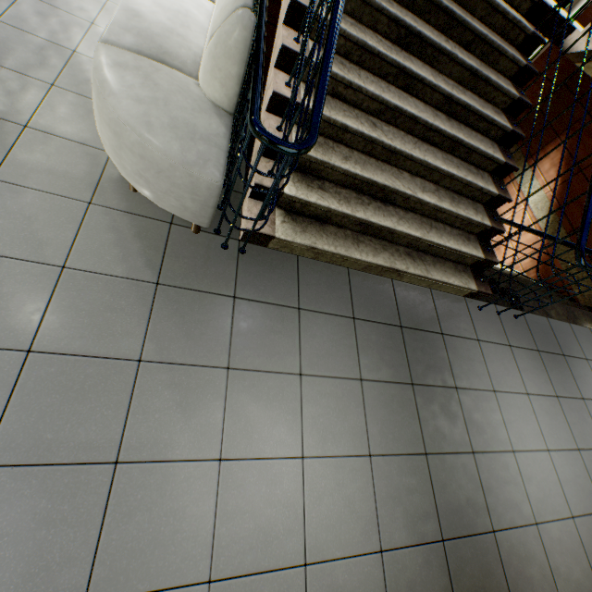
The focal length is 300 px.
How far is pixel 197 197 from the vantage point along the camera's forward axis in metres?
1.81

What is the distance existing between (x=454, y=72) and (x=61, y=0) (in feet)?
12.0

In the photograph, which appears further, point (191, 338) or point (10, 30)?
point (10, 30)

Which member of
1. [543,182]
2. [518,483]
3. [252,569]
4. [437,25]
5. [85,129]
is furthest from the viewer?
[543,182]

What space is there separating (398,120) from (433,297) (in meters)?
1.70

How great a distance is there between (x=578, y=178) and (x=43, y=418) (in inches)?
317

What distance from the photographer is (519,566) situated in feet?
6.86

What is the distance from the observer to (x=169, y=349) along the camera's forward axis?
1.76 metres

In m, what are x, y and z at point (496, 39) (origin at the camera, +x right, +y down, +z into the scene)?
(1.98, -2.54, 2.92)

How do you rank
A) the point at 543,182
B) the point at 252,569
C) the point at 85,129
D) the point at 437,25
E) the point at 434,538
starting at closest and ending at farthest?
1. the point at 252,569
2. the point at 434,538
3. the point at 85,129
4. the point at 437,25
5. the point at 543,182

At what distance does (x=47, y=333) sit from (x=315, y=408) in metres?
1.59

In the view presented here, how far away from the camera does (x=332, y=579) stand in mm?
1595

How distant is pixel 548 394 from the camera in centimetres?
311

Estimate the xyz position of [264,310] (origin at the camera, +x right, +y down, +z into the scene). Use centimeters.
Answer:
(-23, 10, 214)

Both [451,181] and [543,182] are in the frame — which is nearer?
[451,181]

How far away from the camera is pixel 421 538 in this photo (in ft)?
6.20

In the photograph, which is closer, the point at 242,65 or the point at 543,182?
the point at 242,65

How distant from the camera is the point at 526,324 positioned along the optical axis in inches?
139

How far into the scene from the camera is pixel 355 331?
7.88ft

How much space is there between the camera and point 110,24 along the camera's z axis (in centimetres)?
189

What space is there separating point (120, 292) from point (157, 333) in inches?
13.2

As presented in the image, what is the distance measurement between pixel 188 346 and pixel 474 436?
237 cm

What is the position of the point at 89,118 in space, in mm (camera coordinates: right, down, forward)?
(-1556, -1334, 2229)
